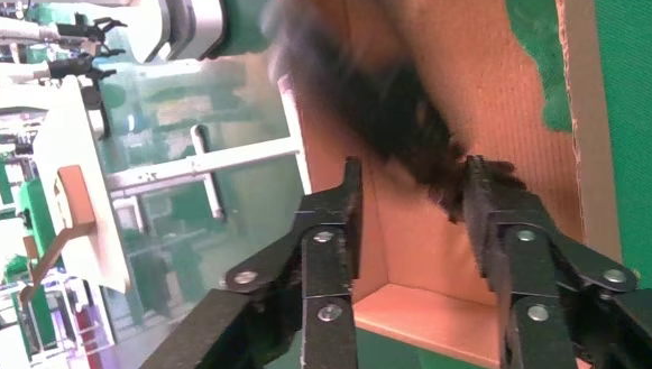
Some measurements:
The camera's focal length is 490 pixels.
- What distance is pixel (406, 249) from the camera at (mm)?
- 336 mm.
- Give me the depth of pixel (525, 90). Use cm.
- Roughly 24.0 cm.
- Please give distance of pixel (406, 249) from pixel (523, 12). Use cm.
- Roughly 17.3 cm.
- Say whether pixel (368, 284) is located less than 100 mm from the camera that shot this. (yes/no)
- No
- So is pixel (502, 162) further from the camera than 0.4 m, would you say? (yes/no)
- No
